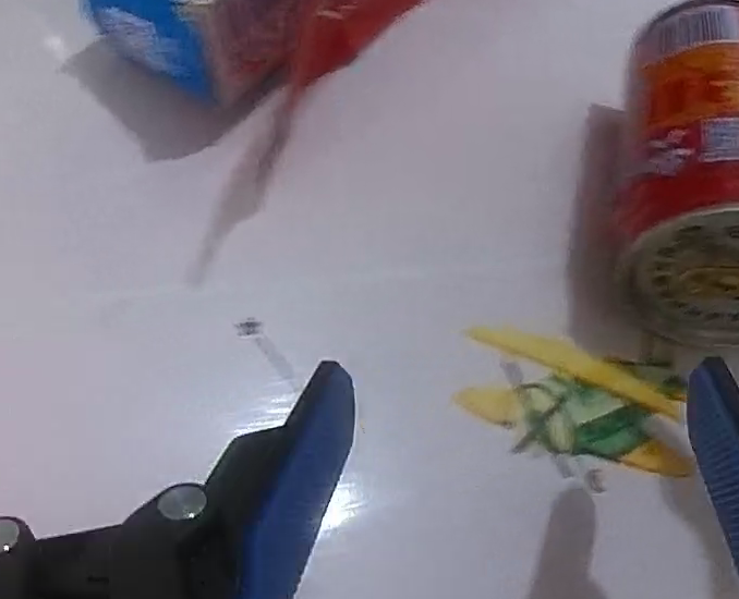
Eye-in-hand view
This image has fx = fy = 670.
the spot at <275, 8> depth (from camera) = 5.9 in
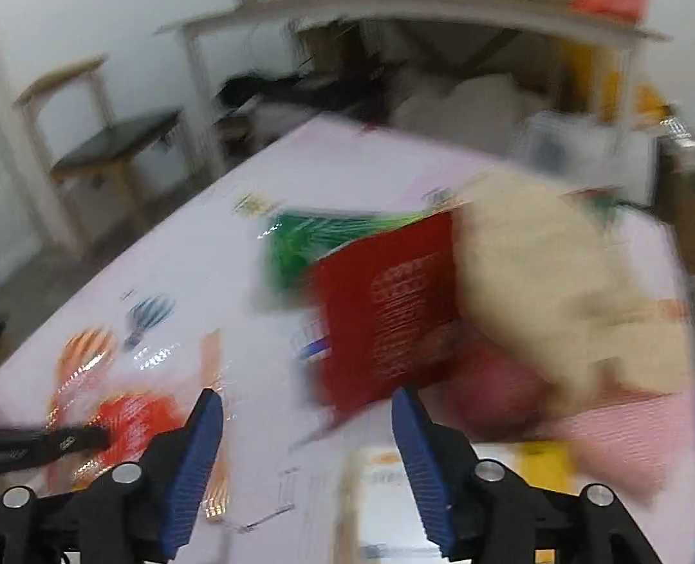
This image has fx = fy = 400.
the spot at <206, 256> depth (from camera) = 15.5 in
